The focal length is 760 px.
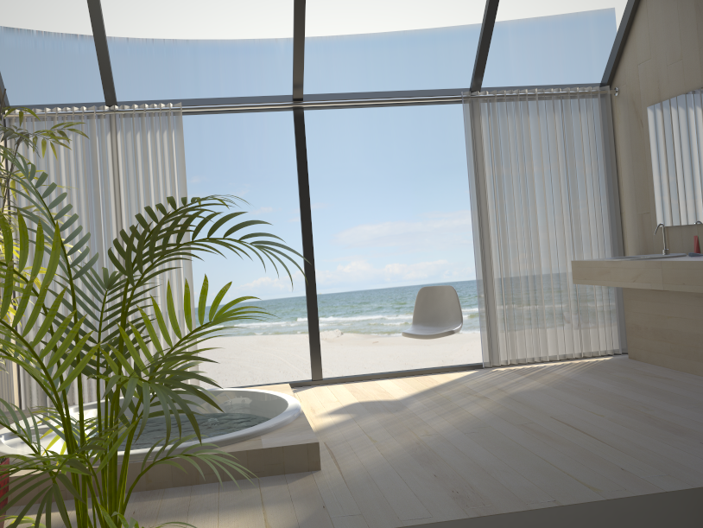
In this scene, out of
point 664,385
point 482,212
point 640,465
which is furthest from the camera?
point 482,212

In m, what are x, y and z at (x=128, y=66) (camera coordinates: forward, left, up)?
(15.03, 4.45, 3.92)

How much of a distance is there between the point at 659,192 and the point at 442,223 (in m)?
10.6

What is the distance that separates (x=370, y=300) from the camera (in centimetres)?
1606

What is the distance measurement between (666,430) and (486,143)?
2715mm

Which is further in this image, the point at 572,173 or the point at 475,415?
the point at 572,173

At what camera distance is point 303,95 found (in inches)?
223

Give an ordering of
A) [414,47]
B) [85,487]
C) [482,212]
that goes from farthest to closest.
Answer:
[414,47], [482,212], [85,487]

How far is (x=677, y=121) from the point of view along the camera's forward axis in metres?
5.14

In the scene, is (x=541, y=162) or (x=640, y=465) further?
(x=541, y=162)

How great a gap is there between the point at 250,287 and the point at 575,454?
12.7m

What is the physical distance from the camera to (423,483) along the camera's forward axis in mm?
3171

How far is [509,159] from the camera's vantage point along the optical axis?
18.9ft

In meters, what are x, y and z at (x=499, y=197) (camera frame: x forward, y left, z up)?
(5.80, -1.13, 0.51)

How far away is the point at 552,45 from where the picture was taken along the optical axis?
15.6m

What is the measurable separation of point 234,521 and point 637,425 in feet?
6.89

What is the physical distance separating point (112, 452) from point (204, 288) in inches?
17.4

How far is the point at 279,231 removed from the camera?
625 inches

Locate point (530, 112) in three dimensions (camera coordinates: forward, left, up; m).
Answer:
(5.84, -1.38, 1.16)

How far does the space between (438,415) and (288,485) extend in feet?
4.45

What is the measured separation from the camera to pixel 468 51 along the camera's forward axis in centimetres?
1587

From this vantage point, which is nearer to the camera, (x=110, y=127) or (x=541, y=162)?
(x=110, y=127)

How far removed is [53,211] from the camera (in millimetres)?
5233
